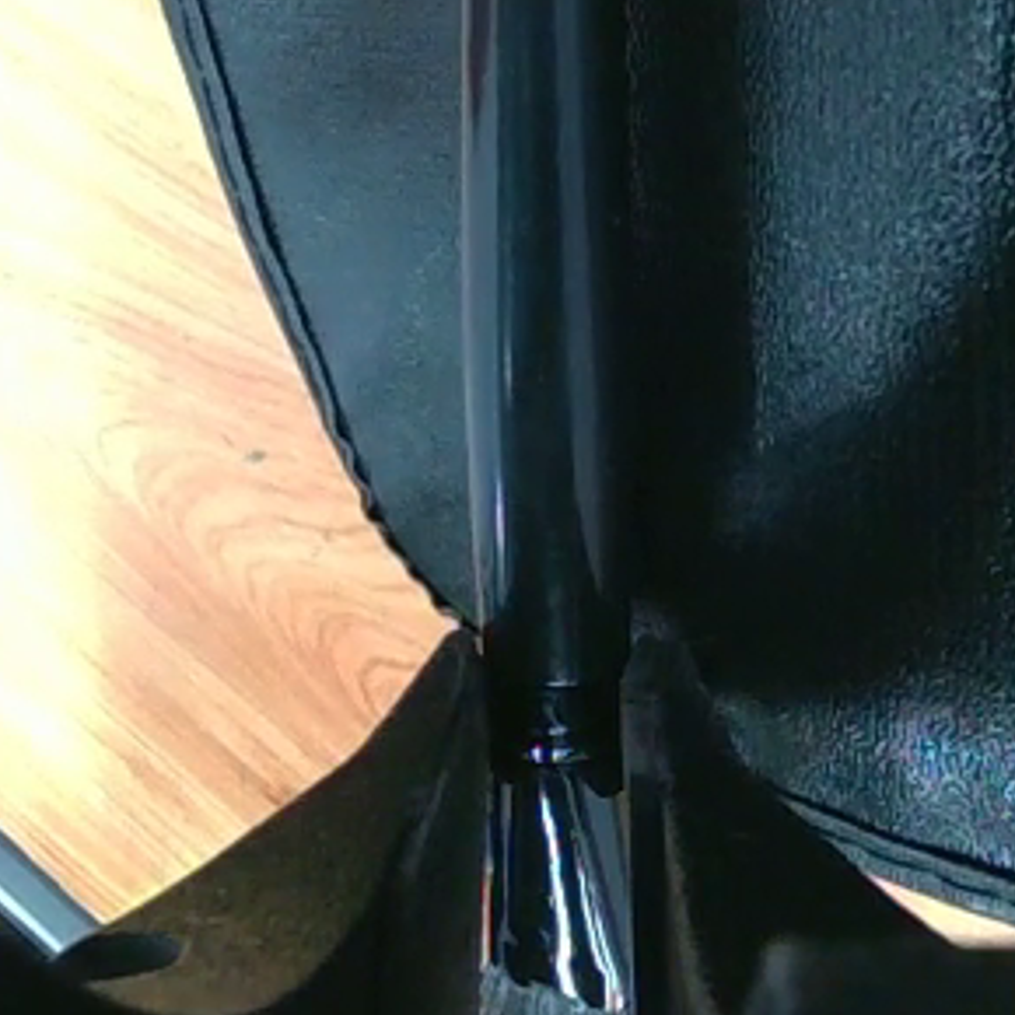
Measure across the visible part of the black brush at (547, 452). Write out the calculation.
Actual size: about 1.2 cm
Edges: (472, 454), (612, 452)
Size in the image = sqrt((612 - 472)^2 + (454 - 452)^2) = 140 px
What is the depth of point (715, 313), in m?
0.129
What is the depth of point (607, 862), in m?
0.136
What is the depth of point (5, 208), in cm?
20.0
